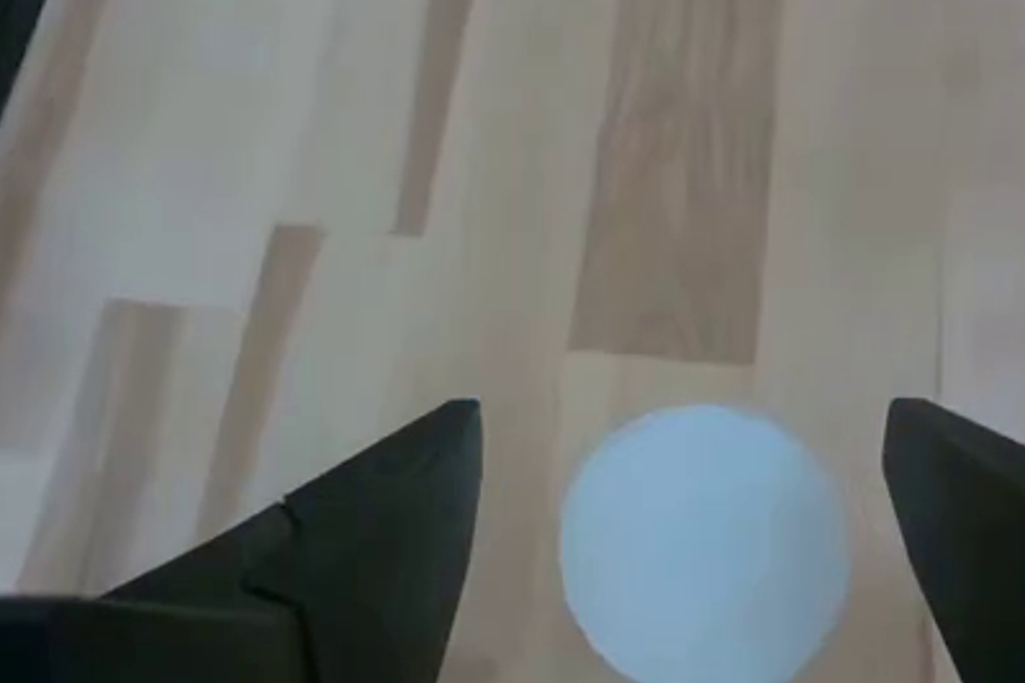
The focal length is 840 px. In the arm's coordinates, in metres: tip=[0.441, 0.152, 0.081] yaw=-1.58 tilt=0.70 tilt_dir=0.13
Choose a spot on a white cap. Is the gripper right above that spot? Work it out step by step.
White cap: at (700, 553)
Spot straight below the gripper: (692, 456)
Error right in the picture ≈ 0.000 m
Error up in the picture ≈ -0.015 m
Picture right, in the arm's axes = (cos(yaw), sin(yaw)) = (cos(-1.58), sin(-1.58)) = (-0.009, -1.000)
Picture up, in the arm's axes = (-sin(yaw), cos(yaw)) = (1.000, -0.009)
Move = error right · picture right + error up · picture up = 0.000 · (-0.009, -1.000) + (-0.015) · (1.000, -0.009) = (-0.015, 0.000) m
Target = tip + move = (0.441, 0.152) + (-0.015, 0.000) = (0.426, 0.152) m
Length of the move = √((-0.015)² + 0.000²) = 0.015 m
Lined up (within 0.02 m)? 0.015 < 0.02, so yes
